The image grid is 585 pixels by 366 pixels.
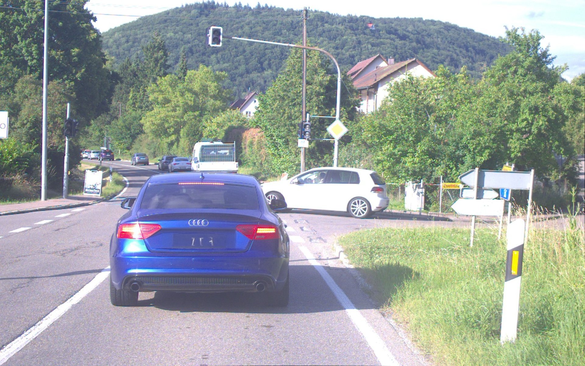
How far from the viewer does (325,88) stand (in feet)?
200

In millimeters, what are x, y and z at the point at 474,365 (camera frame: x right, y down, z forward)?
(1279, 1287, 7260)

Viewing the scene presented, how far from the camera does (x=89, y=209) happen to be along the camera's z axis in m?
32.9

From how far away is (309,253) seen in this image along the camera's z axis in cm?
1750

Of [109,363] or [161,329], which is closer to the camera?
[109,363]

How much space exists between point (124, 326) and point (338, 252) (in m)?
8.61

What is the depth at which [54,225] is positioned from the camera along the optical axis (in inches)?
1011

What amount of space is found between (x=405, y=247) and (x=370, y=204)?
41.9ft

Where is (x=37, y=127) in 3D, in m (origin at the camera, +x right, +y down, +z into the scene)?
(-13.19, -2.69, 54.54)

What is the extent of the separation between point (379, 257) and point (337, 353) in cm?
794

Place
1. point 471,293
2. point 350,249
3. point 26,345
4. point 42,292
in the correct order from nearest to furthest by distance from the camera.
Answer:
point 26,345
point 471,293
point 42,292
point 350,249

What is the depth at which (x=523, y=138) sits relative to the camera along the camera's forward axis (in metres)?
35.1

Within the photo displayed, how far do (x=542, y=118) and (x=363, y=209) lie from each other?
8289 millimetres

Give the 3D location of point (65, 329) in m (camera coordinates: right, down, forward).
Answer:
(-2.05, 1.35, 9.48)

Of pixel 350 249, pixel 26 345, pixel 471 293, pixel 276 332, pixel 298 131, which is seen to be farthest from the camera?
pixel 298 131

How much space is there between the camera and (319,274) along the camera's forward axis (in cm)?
1434

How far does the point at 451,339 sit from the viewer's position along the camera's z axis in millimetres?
8378

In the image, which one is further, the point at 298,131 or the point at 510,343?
the point at 298,131

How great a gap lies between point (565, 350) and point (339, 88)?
56.1m

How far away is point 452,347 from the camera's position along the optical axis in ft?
26.9

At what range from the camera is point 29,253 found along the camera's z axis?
1748 centimetres

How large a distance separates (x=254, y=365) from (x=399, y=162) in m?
29.3

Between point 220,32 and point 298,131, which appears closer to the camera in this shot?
point 220,32
